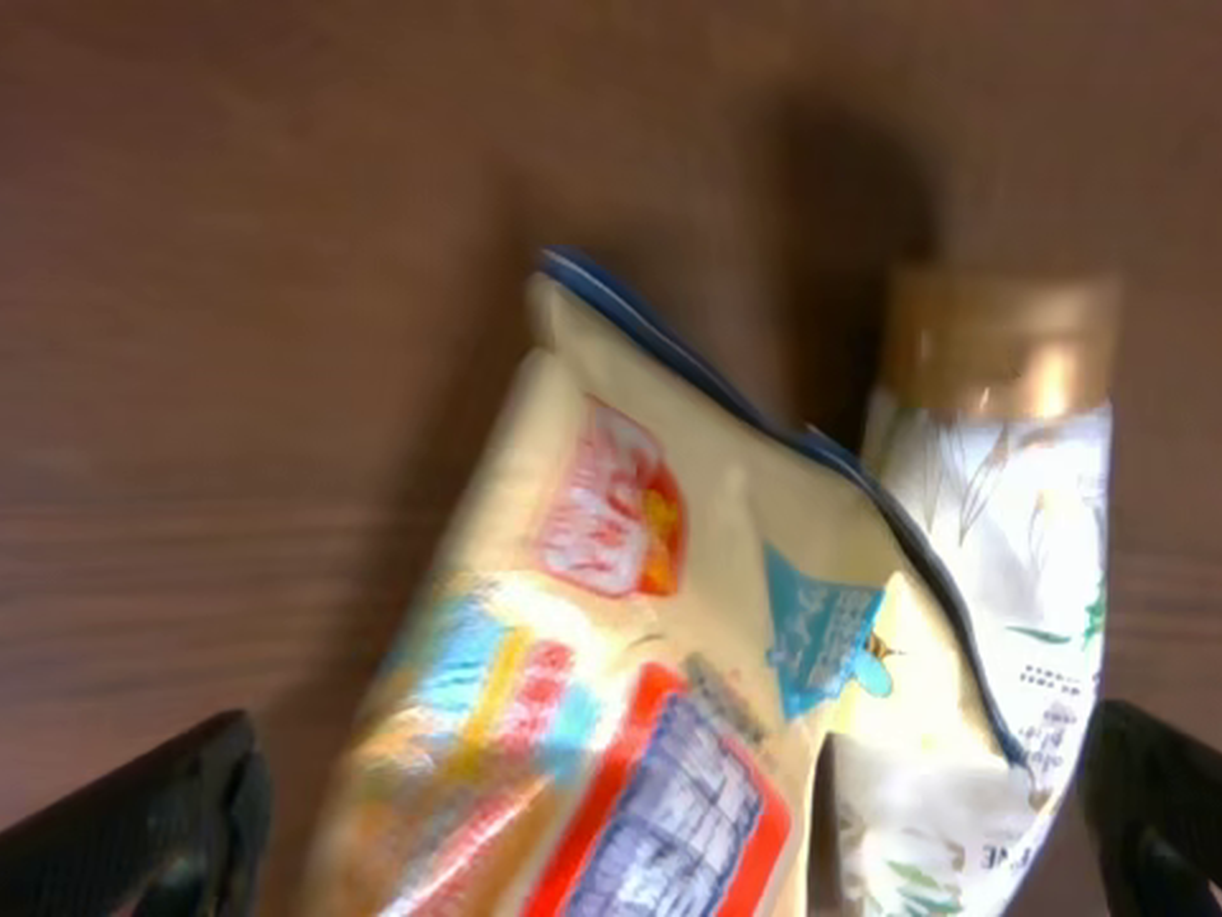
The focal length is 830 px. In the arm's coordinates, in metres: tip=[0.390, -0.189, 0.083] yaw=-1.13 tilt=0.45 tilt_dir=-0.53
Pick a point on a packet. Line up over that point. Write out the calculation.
Packet: at (681, 551)
Where the gripper would land: (550, 581)
Offset right in the picture ≈ 0.024 m
Offset up in the picture ≈ 0.004 m
Picture right, in the arm's axes = (cos(yaw), sin(yaw)) = (cos(-1.13), sin(-1.13)) = (0.427, -0.904)
Picture up, in the arm's axes = (-sin(yaw), cos(yaw)) = (0.904, 0.427)
Move = offset right × picture right + offset up × picture up = 0.024 × (0.427, -0.904) + 0.004 × (0.904, 0.427) = (0.014, -0.020) m
Target = tip + move = (0.390, -0.189) + (0.014, -0.020) = (0.404, -0.209) m
Length of the move = √(0.014² + (-0.020)²) = 0.024 m
Lined up before the move (within 0.02 m)? 0.024 ≥ 0.02, so no
